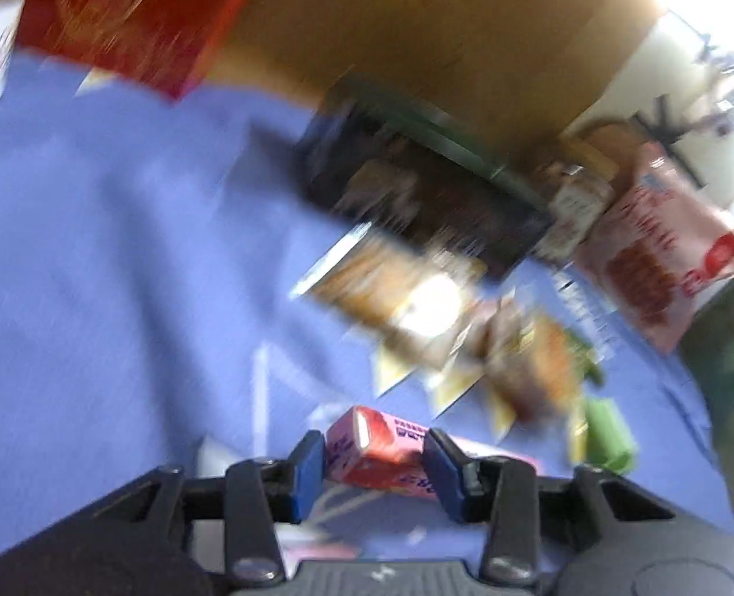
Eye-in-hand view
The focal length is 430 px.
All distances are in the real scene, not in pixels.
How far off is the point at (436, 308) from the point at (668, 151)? 558 mm
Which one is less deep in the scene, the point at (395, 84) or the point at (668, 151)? the point at (395, 84)
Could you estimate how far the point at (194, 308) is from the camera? 173 mm
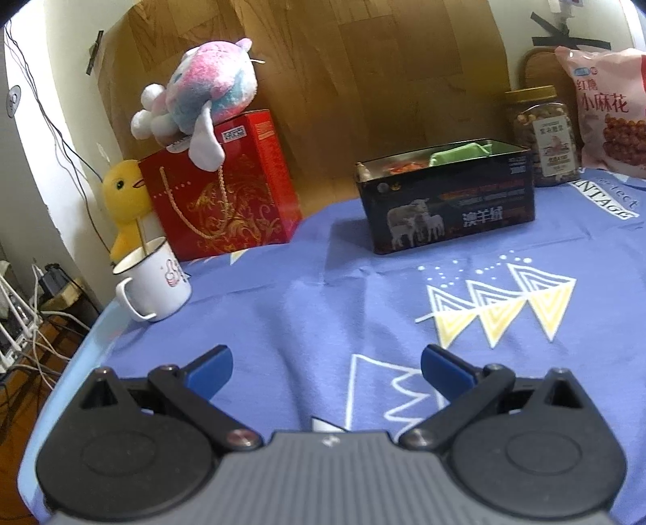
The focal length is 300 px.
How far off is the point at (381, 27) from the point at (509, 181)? 314 mm
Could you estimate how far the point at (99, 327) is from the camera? 382 mm
